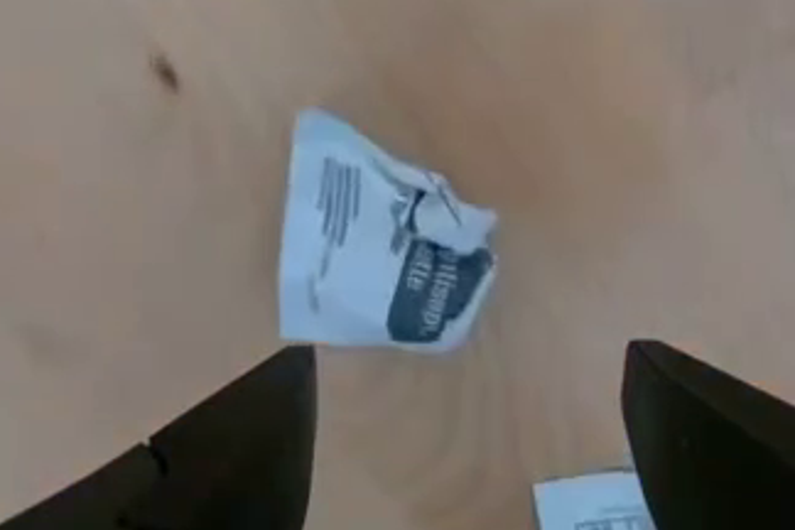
Width-wise, the crumpled packet comes in at 4.1 centimeters.
The range from the camera to the crumpled packet is 15.6 centimeters.
